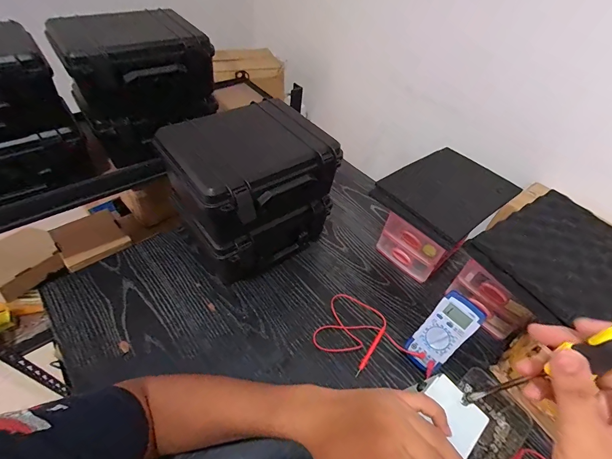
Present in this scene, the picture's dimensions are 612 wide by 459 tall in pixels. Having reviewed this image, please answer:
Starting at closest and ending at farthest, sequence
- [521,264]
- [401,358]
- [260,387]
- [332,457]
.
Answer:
[332,457]
[260,387]
[521,264]
[401,358]

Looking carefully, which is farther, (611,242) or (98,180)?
(98,180)

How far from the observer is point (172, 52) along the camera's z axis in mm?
622

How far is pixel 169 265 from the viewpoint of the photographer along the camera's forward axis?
2.119 ft

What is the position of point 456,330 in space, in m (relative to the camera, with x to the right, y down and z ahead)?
(0.249, 0.167, 0.523)

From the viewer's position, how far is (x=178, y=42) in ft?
2.022

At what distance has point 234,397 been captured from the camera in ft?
1.216

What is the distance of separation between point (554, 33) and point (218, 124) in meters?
1.133

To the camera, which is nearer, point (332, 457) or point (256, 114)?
point (332, 457)

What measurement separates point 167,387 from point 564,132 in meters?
1.457

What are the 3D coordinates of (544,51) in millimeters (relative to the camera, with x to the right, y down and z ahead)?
(806, -602, 1066)

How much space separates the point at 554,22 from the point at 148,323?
142.9 cm

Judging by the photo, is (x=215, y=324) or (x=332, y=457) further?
(x=215, y=324)

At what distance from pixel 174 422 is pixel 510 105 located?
4.839ft

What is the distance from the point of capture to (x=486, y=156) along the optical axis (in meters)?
1.347

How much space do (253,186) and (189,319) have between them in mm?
281

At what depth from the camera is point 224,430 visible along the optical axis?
365mm

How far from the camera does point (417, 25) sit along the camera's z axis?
1189 mm

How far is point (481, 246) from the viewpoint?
523 mm

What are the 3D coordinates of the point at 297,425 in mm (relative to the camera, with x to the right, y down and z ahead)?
(-8, 200, 323)

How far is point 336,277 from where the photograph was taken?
67.2 centimetres

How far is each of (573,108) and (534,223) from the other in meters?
0.869

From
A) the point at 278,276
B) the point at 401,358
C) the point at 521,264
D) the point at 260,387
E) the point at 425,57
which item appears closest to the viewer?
the point at 260,387
